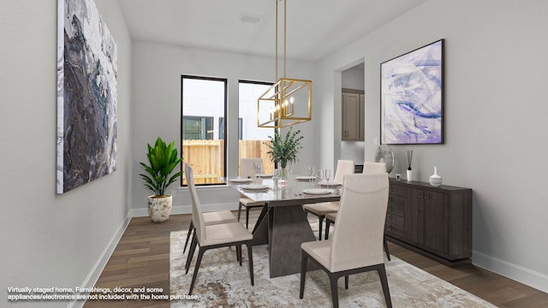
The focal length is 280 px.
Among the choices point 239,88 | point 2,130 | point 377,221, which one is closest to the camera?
point 2,130

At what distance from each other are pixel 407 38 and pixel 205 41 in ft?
10.0

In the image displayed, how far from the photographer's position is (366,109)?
14.5 feet

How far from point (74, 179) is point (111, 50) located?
173 cm

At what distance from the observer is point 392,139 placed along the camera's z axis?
3.81m

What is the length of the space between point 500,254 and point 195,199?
9.12ft

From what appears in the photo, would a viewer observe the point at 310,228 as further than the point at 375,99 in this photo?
No

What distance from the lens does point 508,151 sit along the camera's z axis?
2.55 metres

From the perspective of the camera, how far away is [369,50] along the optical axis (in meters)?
4.30

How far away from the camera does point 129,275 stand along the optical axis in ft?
8.29

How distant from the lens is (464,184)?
293cm

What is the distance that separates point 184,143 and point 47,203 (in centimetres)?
368

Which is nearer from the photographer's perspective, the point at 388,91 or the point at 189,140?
the point at 388,91

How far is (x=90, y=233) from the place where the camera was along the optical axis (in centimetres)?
228

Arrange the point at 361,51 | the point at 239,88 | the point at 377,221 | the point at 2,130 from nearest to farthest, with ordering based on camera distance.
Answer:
the point at 2,130 < the point at 377,221 < the point at 361,51 < the point at 239,88

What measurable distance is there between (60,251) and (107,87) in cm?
166

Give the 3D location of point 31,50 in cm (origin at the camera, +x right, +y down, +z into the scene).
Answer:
(-113, -48, 132)

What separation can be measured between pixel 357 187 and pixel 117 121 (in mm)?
2971

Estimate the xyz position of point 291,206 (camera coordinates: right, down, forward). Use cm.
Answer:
(16, 48, 261)

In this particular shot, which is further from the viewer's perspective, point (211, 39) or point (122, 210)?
point (211, 39)

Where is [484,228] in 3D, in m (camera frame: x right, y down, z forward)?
(2.03, 0.72, 2.75)

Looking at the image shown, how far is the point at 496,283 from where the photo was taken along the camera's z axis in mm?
2414

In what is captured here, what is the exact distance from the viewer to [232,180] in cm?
320
